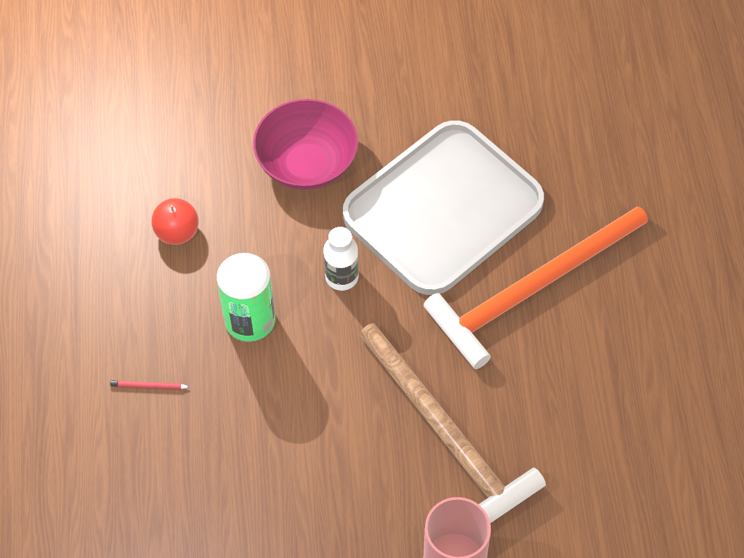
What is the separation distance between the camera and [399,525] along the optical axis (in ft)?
6.579

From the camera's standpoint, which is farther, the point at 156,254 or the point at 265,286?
the point at 156,254

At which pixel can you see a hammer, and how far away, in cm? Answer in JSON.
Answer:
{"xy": [524, 288], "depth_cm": 213.9}

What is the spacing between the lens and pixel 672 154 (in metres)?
2.270

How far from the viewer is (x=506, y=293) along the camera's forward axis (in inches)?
84.07

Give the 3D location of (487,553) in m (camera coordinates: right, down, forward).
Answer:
(0.134, 0.319, 1.921)

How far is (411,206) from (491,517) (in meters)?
0.463

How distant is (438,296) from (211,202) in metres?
0.345

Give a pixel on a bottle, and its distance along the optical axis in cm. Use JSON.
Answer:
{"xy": [341, 259], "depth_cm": 210.4}

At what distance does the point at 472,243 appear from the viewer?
2.199 metres

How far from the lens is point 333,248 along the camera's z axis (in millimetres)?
2093

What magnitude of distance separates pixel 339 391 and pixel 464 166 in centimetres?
38.0

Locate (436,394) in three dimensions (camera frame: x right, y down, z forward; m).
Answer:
(0.082, 0.147, 2.092)

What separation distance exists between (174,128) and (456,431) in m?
0.608

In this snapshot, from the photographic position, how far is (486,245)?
2.197 m

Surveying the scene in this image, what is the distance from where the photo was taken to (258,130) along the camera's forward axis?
2235 millimetres

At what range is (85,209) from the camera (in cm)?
223.4

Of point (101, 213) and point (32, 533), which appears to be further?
point (101, 213)
